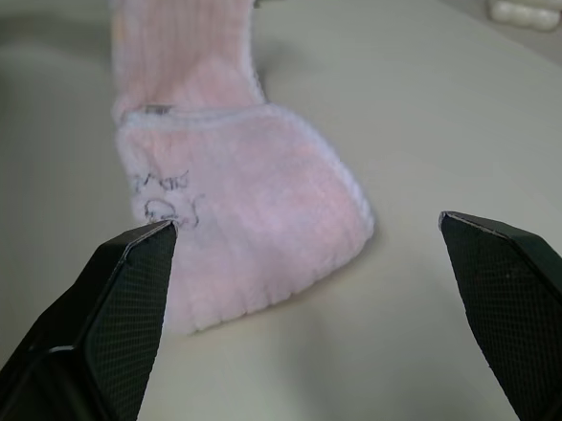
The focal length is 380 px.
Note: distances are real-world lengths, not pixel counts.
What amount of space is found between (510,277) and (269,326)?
0.451 ft

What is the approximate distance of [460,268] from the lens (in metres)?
0.092

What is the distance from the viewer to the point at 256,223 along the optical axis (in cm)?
21.6

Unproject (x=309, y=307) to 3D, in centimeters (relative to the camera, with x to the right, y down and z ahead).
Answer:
(1.5, 5.1, 19.9)

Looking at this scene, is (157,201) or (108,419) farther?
(157,201)

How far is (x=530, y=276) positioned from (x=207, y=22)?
284mm

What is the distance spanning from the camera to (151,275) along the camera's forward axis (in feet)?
0.267

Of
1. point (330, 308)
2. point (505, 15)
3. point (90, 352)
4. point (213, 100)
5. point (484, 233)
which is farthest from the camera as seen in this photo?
point (505, 15)

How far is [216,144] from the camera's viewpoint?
0.829ft

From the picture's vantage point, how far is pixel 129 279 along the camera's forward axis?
7.0 centimetres

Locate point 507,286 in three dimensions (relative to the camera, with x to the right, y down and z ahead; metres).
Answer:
(0.044, 0.015, 0.074)

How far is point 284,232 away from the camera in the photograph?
0.213m

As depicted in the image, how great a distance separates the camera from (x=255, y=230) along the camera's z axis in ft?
0.700

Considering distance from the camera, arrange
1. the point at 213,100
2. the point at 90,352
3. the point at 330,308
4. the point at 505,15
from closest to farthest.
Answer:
the point at 90,352 < the point at 330,308 < the point at 213,100 < the point at 505,15

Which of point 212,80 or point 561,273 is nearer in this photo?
point 561,273

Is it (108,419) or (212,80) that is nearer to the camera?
(108,419)

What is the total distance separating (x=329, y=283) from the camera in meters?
0.209

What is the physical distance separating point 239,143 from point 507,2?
46.0cm

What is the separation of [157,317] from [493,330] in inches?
2.82

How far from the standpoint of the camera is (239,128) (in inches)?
10.37

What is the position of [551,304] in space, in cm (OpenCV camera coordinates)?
(4.5, 1.6, 6.2)

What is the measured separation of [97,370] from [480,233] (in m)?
0.079

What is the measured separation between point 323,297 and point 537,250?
0.459ft
